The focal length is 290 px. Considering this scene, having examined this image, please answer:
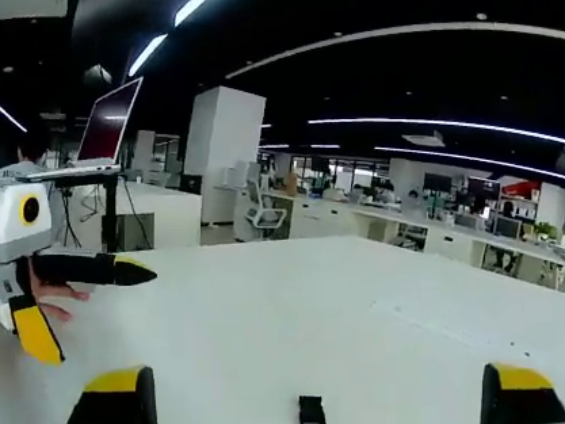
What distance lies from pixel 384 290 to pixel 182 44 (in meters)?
3.98

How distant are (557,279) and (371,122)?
11.582 ft

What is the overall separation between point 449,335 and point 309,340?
20.0 centimetres

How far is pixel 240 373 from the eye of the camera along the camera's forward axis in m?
0.23

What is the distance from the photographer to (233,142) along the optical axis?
188.21 inches

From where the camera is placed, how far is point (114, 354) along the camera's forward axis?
0.22 meters

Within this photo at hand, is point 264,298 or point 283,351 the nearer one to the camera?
point 283,351

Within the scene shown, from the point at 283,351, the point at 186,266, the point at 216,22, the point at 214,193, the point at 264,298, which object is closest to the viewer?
the point at 283,351

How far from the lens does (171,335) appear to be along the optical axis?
0.914 ft

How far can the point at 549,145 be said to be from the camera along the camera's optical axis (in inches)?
113.97

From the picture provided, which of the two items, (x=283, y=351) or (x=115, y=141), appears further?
(x=115, y=141)

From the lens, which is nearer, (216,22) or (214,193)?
(216,22)

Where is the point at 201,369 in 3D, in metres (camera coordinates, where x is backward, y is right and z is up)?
(-0.229, -0.080, -0.142)

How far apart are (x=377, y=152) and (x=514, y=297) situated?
412.5cm

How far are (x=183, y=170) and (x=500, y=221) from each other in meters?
5.14

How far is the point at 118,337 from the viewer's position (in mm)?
251

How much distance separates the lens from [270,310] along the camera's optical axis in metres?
0.37

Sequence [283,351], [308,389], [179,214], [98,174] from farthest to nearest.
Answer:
[179,214] > [98,174] > [283,351] > [308,389]

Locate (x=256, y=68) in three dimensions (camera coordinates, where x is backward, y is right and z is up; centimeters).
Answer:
(-386.8, -43.0, 213.9)

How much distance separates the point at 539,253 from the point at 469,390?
2028mm

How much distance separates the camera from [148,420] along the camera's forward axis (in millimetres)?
69

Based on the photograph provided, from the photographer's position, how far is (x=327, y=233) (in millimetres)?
2624

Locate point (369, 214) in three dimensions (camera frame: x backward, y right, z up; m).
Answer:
(-2.415, 0.751, -0.016)
